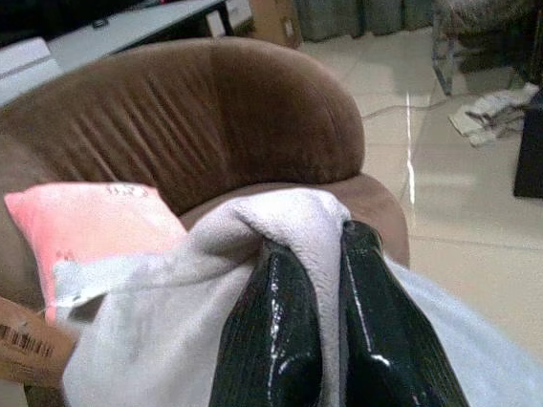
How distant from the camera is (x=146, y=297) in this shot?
13.7 centimetres

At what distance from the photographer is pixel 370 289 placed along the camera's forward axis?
2.68 inches

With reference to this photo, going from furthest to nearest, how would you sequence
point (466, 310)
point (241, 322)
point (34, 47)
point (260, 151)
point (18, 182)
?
point (34, 47)
point (260, 151)
point (18, 182)
point (466, 310)
point (241, 322)

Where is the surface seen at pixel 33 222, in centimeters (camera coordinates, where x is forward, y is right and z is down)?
(62.8, -37.8, 3.0)

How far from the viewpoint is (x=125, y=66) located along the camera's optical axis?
868 millimetres

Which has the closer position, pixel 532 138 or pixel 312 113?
pixel 312 113

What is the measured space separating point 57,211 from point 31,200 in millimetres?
67

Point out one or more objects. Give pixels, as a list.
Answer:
- cardboard tag (10, 337)

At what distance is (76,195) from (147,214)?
0.451 ft

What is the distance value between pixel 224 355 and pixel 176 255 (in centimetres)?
6.8

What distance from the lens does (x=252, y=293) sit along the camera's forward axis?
0.07 meters

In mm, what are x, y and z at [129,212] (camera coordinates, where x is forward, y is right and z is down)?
(633, -229, 15)

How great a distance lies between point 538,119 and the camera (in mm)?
982

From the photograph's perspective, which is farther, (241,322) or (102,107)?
(102,107)

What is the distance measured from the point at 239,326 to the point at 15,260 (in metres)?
0.69

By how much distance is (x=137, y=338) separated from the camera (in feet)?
0.43

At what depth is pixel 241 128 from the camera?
877mm

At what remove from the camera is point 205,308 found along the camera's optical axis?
0.375ft
